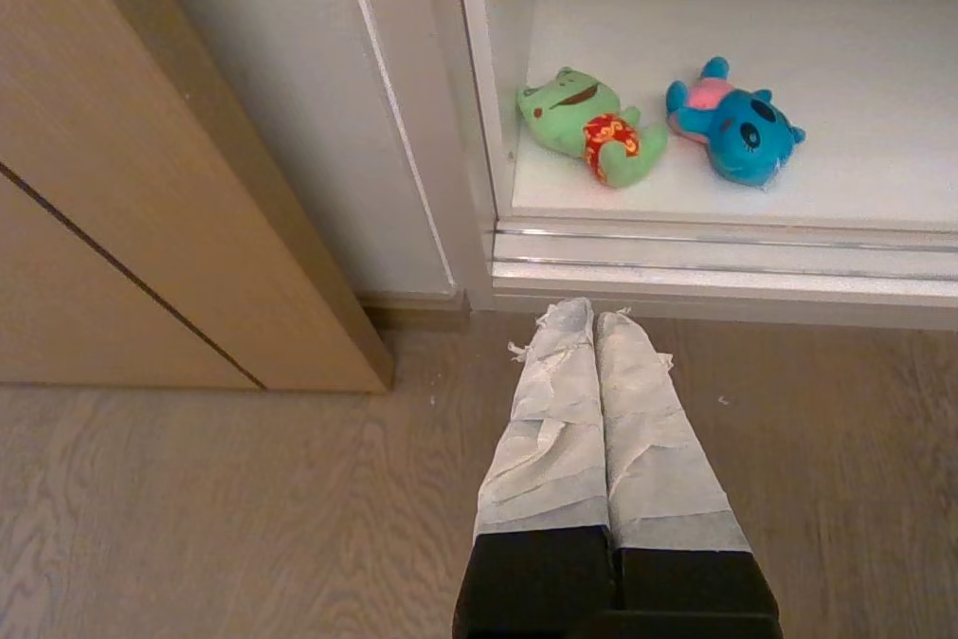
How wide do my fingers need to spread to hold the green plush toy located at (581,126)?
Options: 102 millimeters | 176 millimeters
102 millimeters
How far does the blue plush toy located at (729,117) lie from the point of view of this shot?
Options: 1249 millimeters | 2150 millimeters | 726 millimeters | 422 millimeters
726 millimeters
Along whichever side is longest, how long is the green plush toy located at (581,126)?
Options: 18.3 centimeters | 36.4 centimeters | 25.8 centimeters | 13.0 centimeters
18.3 centimeters
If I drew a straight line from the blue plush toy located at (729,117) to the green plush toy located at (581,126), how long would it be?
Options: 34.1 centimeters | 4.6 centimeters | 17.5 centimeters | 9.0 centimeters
17.5 centimeters
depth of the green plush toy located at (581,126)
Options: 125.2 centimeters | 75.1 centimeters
75.1 centimeters
